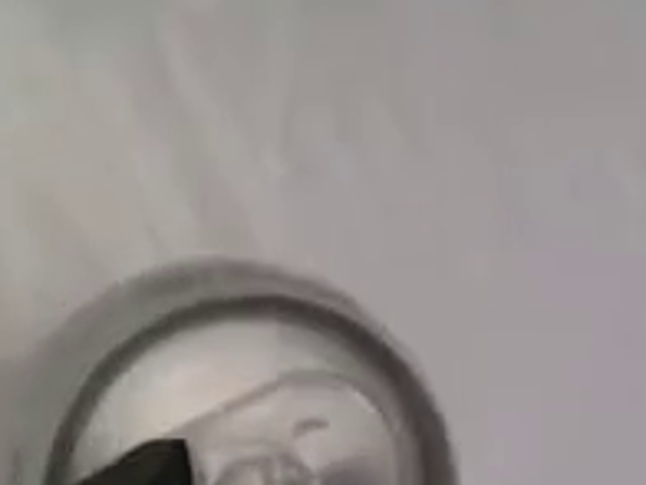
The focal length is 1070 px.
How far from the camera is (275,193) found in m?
0.263

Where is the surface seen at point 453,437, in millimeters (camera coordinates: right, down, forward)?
(33, 49, 267)

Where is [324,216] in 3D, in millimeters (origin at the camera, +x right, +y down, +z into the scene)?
(1, -6, 266)

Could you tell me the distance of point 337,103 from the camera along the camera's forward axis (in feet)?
0.890

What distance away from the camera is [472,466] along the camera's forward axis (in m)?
0.267

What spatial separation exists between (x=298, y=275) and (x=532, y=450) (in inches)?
3.00

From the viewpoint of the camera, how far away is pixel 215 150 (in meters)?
0.261

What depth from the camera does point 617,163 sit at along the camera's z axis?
291 millimetres

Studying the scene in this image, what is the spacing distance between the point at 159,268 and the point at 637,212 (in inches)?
5.13

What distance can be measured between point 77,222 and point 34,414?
1.74 inches

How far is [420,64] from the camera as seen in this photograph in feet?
0.915

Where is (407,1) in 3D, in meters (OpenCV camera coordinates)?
(0.022, -0.061, 0.281)

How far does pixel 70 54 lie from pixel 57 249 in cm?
4.5

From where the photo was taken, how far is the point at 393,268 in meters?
0.269

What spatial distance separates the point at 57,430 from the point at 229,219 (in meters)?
0.063

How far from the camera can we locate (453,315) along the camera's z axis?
0.272 metres

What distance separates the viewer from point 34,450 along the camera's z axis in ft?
0.785
